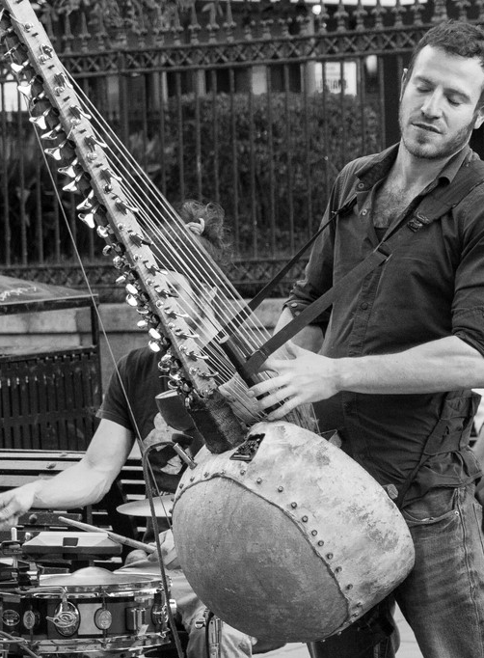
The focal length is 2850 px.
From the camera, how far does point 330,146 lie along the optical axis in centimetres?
2132

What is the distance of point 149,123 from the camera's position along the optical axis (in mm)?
22028

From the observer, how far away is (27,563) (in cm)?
680

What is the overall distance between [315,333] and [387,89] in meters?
14.8

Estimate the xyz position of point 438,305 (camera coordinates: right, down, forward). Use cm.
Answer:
(39, -5, 570)

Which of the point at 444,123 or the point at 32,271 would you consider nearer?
the point at 444,123

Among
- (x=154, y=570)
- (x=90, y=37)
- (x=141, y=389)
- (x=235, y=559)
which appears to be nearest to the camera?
(x=235, y=559)

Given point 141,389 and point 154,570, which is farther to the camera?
point 141,389

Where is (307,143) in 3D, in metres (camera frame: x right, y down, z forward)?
(0.44, -1.25, 19.18)

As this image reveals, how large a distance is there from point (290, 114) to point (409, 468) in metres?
16.7

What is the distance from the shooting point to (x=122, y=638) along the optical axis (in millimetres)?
6196

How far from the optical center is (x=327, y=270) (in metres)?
6.30

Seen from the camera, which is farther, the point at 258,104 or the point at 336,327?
the point at 258,104

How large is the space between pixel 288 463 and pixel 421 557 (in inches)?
21.2

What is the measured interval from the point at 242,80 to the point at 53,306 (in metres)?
17.4

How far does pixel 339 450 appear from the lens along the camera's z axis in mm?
5387

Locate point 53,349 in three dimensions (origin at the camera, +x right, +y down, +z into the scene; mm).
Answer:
(-911, 100, 13794)

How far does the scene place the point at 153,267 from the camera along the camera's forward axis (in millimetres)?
5385

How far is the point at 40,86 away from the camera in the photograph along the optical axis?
5493 millimetres

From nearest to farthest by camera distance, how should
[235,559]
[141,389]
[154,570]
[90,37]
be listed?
1. [235,559]
2. [154,570]
3. [141,389]
4. [90,37]

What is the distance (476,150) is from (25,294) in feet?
21.6

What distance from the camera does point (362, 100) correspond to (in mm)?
18538

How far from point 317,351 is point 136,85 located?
15.3m
